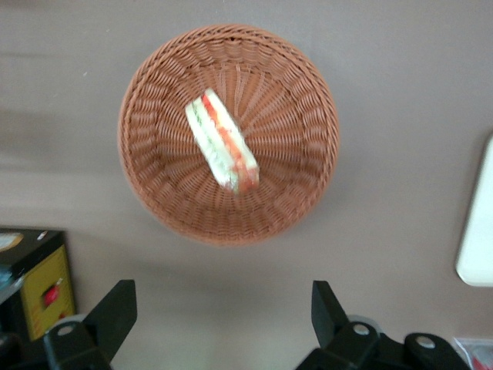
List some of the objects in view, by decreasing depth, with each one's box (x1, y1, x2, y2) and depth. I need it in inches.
- black and yellow box: [0, 227, 75, 341]; 16.9 in
- brown wicker basket: [119, 25, 339, 246]; 16.8 in
- wrapped sandwich: [186, 89, 259, 194]; 13.8 in

